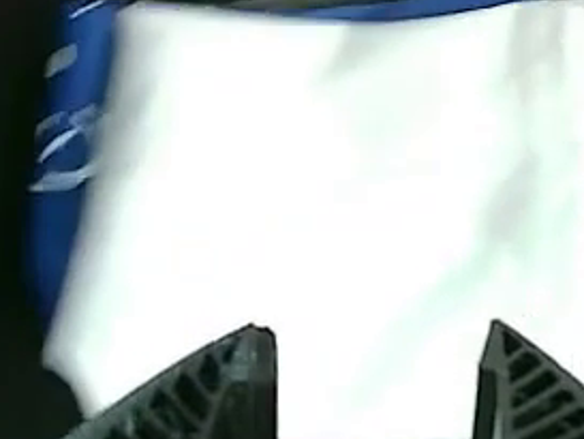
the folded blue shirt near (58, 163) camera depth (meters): 0.315
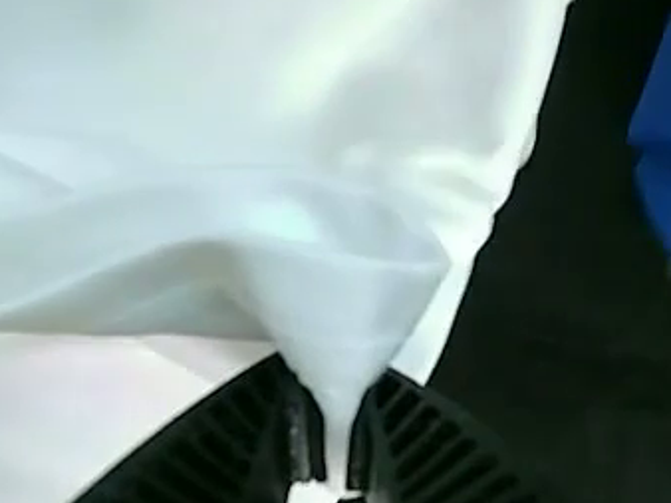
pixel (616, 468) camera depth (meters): 0.246
